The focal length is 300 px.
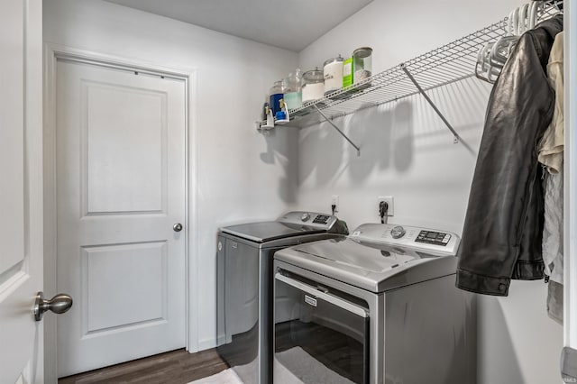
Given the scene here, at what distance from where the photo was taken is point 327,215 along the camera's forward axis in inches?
85.0

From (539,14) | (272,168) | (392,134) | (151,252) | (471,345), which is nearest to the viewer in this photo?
(539,14)

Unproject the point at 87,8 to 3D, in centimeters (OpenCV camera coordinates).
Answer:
(-130, -118, 192)

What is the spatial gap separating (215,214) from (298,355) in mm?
1249

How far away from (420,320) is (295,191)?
5.56ft

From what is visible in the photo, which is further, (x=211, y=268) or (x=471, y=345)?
(x=211, y=268)

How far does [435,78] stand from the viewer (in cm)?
153

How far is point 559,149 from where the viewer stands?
66cm

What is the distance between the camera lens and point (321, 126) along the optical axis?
242 centimetres

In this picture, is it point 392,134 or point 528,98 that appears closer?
point 528,98

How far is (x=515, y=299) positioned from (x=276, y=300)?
1.08 metres

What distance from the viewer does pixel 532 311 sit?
119cm

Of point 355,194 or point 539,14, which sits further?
point 355,194

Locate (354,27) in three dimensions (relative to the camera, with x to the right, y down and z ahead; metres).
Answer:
(0.46, -1.14, 2.06)

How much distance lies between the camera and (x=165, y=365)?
6.73ft

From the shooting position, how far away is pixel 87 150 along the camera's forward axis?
197 cm

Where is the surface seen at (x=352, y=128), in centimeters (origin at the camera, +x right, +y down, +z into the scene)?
(45, -45, 209)

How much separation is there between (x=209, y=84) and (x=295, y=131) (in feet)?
2.70

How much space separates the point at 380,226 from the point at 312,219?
625 millimetres

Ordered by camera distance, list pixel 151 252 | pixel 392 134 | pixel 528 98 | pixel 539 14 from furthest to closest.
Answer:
pixel 151 252
pixel 392 134
pixel 539 14
pixel 528 98

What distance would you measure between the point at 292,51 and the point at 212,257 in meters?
1.92

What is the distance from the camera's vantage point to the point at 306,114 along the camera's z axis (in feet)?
7.26

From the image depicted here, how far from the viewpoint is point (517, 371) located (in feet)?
4.04
